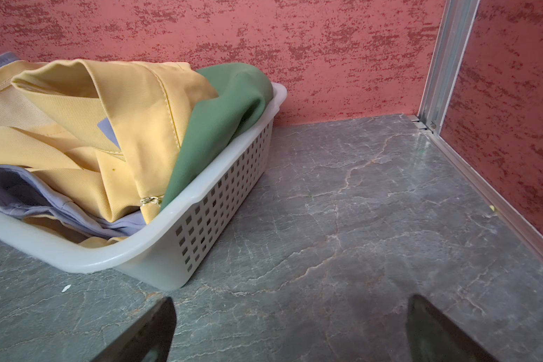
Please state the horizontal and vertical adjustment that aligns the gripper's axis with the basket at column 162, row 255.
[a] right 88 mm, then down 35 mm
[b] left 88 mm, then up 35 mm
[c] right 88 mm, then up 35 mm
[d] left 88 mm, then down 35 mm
[d] left 88 mm, then down 35 mm
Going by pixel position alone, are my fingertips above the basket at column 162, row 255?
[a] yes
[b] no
[b] no
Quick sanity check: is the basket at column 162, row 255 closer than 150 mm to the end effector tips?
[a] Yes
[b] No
[a] Yes
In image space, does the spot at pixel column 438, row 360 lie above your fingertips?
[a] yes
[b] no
[b] no
